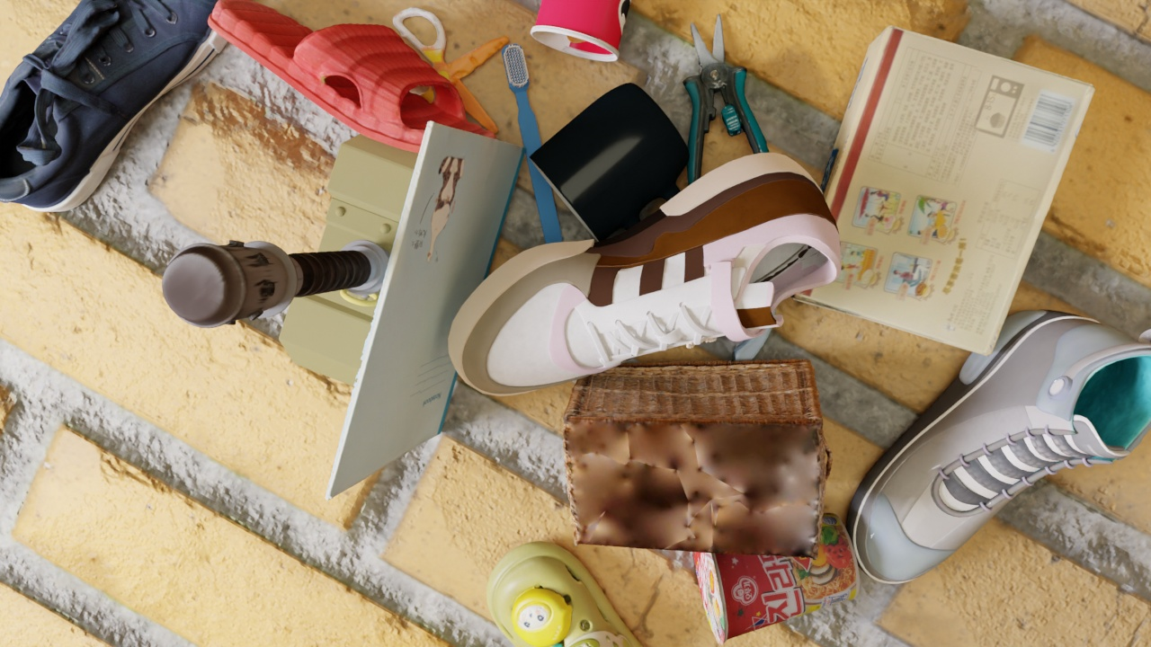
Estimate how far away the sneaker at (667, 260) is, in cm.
57.9
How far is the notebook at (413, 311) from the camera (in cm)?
59.8
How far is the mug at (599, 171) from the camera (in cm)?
62.6
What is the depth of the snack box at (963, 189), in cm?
62.2
